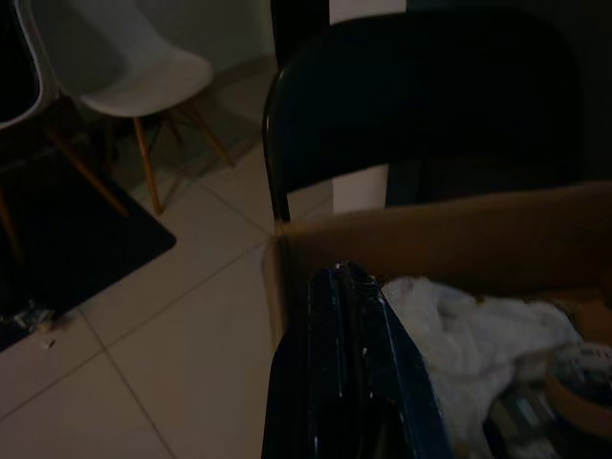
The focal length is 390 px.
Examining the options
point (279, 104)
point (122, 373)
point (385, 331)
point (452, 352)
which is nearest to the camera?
point (385, 331)

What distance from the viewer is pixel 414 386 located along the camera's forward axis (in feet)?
0.211

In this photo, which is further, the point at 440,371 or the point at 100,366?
the point at 100,366

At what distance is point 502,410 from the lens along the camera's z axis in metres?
0.376

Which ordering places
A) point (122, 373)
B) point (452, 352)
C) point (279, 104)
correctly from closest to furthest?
1. point (452, 352)
2. point (279, 104)
3. point (122, 373)

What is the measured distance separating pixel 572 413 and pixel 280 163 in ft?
1.314

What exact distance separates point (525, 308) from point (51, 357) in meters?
1.041

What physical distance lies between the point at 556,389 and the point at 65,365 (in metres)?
1.012

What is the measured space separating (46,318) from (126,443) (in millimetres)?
416

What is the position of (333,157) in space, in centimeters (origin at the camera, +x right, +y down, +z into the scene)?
(2.8, -9.3, 52.2)

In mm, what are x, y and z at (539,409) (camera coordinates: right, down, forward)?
(214, 172, 367)

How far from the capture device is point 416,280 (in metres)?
0.435

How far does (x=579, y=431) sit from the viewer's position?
1.142ft

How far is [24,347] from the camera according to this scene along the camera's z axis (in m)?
0.966

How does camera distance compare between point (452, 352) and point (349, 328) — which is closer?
point (349, 328)

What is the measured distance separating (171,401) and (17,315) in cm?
49.2

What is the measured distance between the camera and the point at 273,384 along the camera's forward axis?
7.6 cm

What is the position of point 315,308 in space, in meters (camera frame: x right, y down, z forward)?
(0.001, 0.017, 0.082)

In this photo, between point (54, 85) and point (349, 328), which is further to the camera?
point (54, 85)

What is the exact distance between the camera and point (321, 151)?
1.688ft

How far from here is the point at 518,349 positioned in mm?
359

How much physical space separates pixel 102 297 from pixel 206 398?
1.405 ft

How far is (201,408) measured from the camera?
2.805 feet
